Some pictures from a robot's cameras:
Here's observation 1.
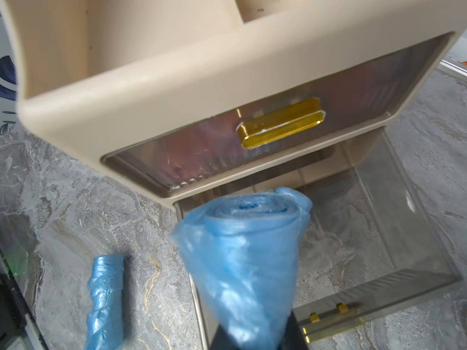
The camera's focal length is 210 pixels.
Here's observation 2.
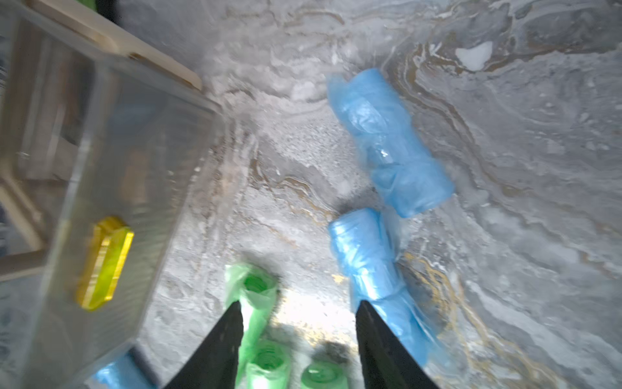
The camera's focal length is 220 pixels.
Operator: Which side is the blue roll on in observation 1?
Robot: Left.
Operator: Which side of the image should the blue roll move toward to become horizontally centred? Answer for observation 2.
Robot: Left.
